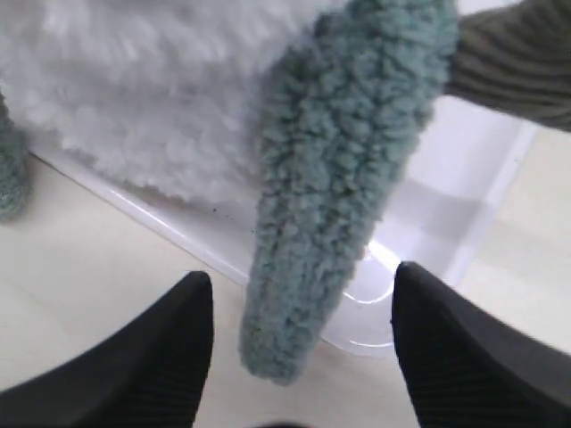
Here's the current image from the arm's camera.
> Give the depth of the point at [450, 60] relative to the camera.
approx. 92 millimetres
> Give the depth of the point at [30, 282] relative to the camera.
approx. 190 millimetres
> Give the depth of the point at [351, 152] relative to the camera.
approx. 98 millimetres
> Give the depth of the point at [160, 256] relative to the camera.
approx. 193 millimetres
